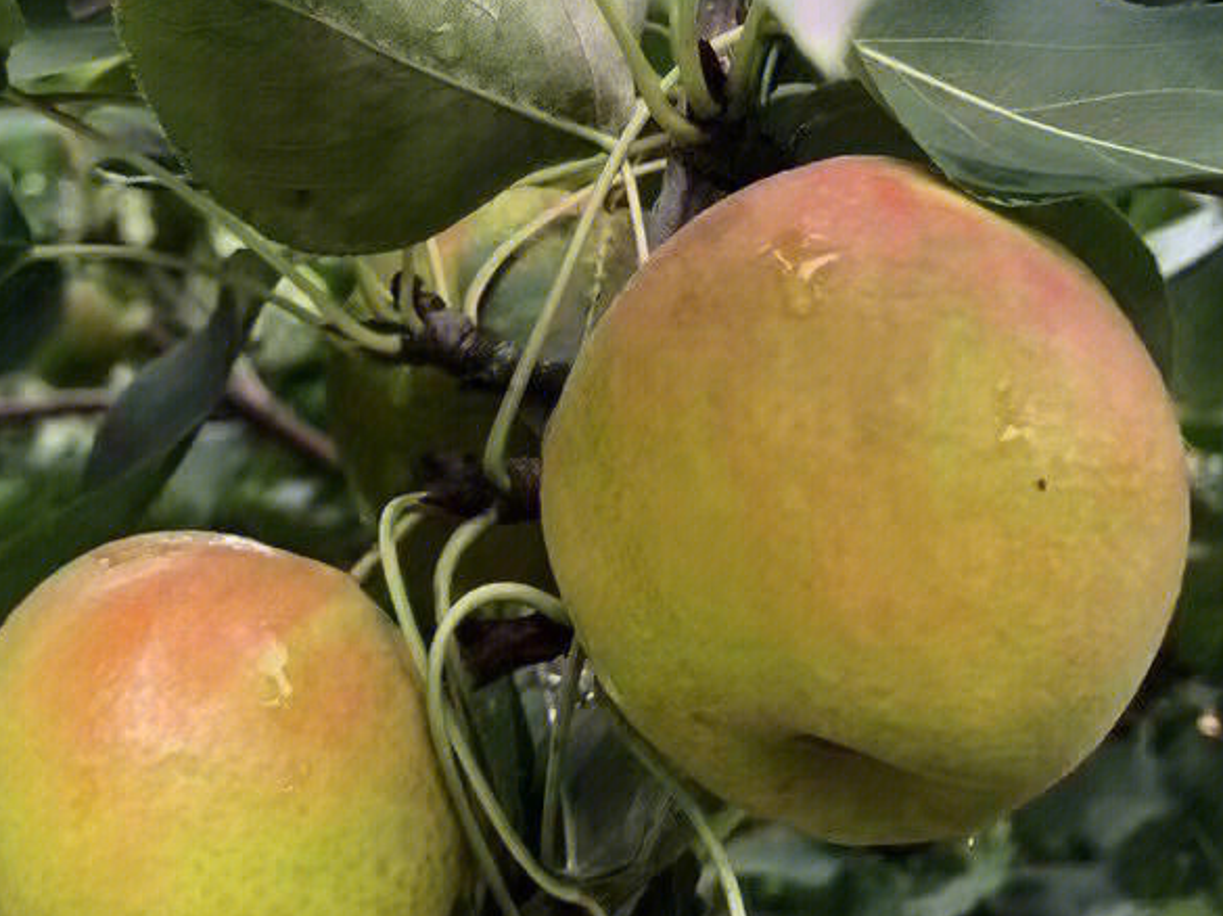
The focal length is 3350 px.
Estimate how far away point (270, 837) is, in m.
0.37
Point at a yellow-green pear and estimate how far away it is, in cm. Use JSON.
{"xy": [868, 502], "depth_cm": 33.9}
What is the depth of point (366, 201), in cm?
39.2
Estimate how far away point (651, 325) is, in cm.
35.3
